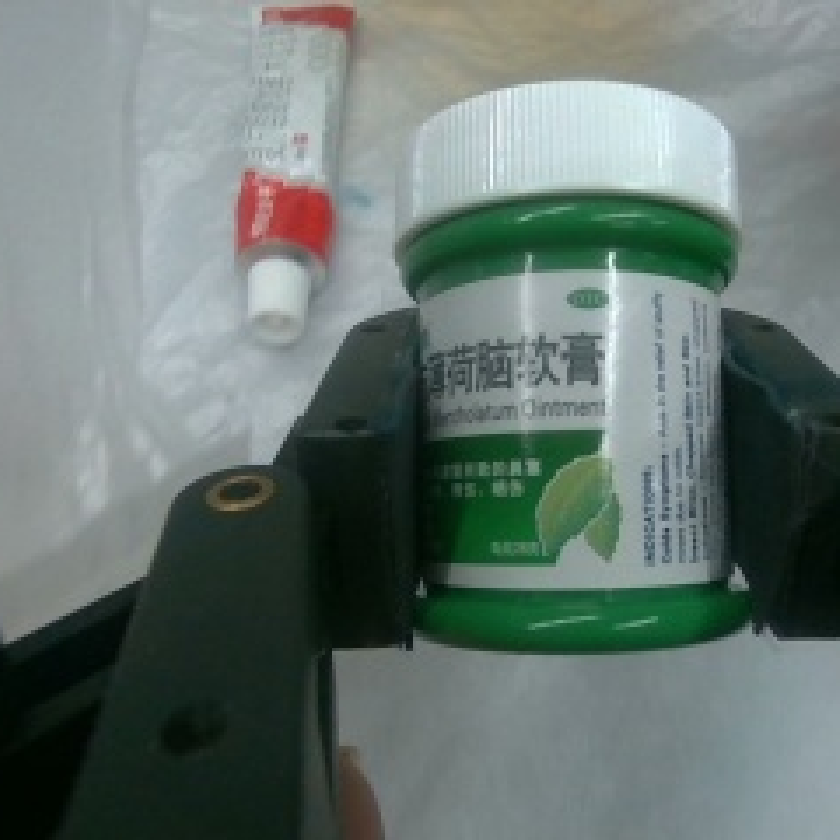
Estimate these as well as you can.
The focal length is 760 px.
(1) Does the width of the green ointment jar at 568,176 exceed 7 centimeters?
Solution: No
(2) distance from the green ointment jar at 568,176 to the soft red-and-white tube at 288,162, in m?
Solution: 0.144 meters
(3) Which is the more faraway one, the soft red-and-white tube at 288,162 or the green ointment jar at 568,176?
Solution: The soft red-and-white tube
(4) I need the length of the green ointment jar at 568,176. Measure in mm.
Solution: 65 millimeters
